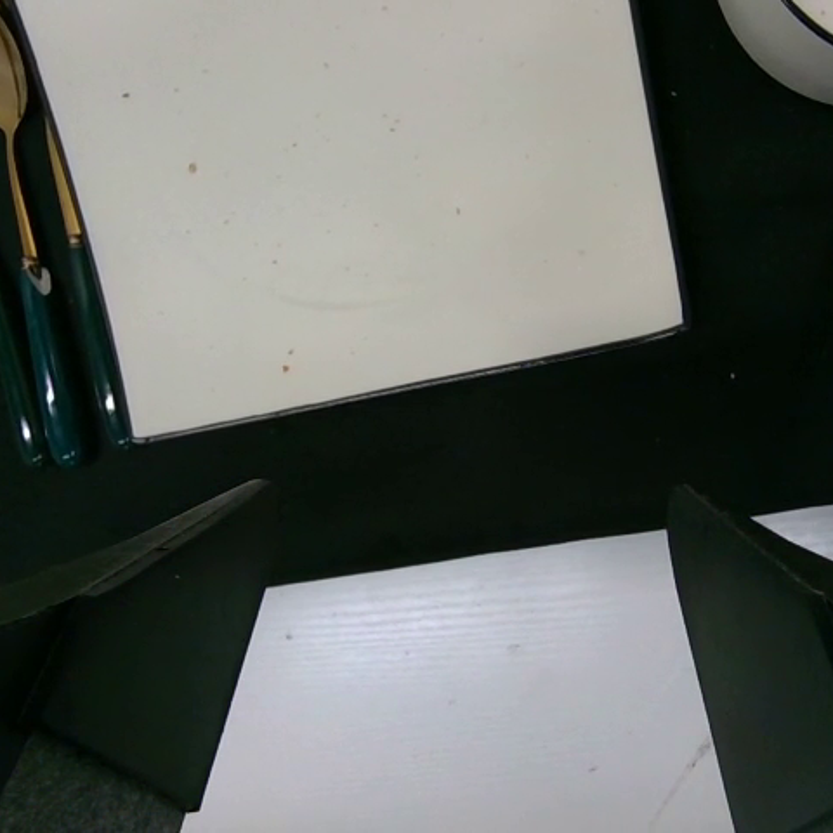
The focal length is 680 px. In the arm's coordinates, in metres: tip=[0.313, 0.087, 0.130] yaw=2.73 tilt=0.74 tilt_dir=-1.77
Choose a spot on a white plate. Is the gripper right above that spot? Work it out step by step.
White plate: at (347, 198)
Spot straight below the gripper: (536, 421)
Offset right in the picture ~ -0.069 m
Offset up in the picture ~ 0.080 m
Picture right, in the arm's axes = (cos(yaw), sin(yaw)) = (cos(2.73), sin(2.73)) = (-0.916, 0.400)
Picture up, in the arm's axes = (-sin(yaw), cos(yaw)) = (-0.400, -0.916)
Move = offset right * picture right + offset up * picture up = -0.069 * (-0.916, 0.400) + 0.080 * (-0.400, -0.916) = (0.031, -0.101) m
Target = tip + move = (0.313, 0.087) + (0.031, -0.101) = (0.344, -0.014) m
Length of the move = sqrt(0.031**2 + (-0.101)**2) = 0.106 m
Lined up (within 0.02 m)? 0.106 >= 0.02, so no
